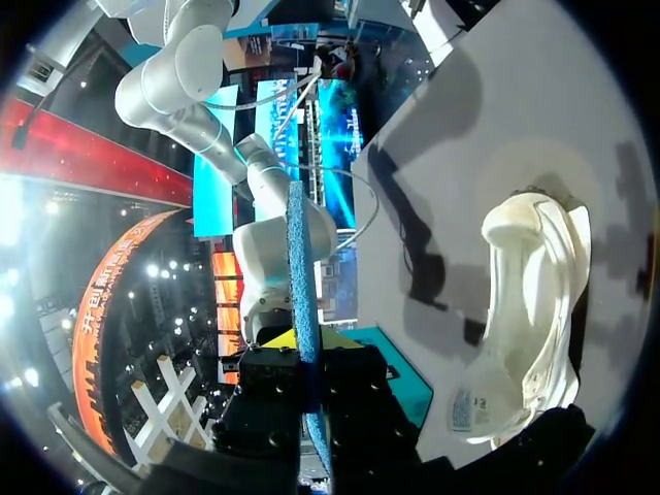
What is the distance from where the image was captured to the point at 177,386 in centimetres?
387.4

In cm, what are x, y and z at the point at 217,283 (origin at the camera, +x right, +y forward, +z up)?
(-307.5, 580.4, -106.2)

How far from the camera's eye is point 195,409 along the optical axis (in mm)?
4195

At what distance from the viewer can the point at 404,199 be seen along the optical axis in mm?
470

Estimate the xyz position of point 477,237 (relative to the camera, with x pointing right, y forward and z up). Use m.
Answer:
(0.219, 0.252, 0.013)

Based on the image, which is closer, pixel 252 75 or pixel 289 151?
pixel 289 151

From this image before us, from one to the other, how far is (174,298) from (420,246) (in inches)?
245.75

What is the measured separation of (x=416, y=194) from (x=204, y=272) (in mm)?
6539

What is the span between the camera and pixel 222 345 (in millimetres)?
5808

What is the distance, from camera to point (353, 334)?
63.9cm

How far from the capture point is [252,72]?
3.849m

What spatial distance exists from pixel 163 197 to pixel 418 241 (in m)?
5.666

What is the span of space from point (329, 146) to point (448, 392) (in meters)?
2.427

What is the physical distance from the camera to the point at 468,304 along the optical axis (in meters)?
0.270

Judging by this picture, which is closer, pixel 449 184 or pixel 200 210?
pixel 449 184

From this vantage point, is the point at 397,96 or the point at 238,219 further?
the point at 238,219

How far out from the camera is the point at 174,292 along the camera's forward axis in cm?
483.9

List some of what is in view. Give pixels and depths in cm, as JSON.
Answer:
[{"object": "insole", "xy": [297, 268], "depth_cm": 8.7}]
